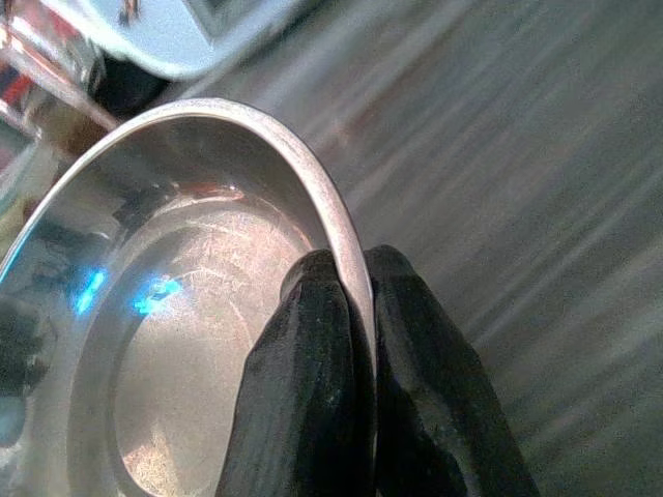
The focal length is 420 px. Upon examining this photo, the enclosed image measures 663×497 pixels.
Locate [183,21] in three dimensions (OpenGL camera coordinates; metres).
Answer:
(-0.117, 0.176, -0.336)

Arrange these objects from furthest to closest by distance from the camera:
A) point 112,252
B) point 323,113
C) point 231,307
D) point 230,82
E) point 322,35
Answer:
point 230,82, point 322,35, point 323,113, point 112,252, point 231,307

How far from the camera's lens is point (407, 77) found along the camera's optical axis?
18.8 cm

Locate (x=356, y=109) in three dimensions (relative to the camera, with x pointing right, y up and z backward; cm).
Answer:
(1.2, 6.3, -19.9)

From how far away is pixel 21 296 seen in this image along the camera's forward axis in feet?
0.530

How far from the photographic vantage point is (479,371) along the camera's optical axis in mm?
61

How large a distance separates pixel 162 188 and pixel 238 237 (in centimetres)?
4.2

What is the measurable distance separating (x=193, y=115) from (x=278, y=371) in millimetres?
87

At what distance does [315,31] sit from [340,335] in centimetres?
27.3

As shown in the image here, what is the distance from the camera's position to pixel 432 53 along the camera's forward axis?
18.6 centimetres

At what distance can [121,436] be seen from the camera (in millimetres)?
150

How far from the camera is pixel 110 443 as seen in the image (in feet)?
0.494

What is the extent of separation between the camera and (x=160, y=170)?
15.3 cm

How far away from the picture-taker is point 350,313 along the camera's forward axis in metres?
0.072

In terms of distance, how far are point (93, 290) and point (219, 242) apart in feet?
0.216

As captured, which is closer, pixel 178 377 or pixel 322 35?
pixel 178 377

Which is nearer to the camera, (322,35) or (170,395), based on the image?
(170,395)

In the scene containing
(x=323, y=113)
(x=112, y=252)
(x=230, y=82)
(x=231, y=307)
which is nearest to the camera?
(x=231, y=307)

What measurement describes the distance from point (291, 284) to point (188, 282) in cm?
9.0

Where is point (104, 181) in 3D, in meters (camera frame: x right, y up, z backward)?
(-0.085, 0.022, -0.157)

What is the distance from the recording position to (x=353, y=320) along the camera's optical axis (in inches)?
2.82

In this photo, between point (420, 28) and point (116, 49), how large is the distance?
0.277 metres

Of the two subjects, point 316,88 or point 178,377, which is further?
point 316,88
